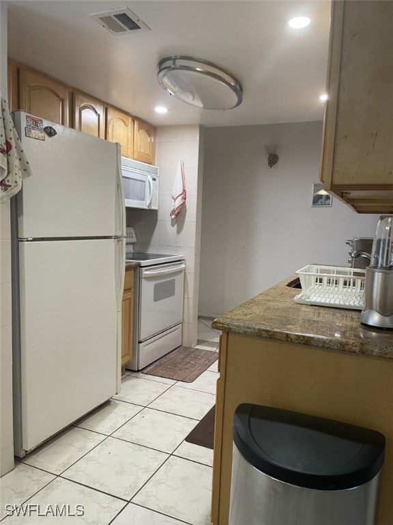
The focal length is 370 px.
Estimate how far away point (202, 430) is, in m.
2.234
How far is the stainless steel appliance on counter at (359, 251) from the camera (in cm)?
289.6
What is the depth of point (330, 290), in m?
1.704
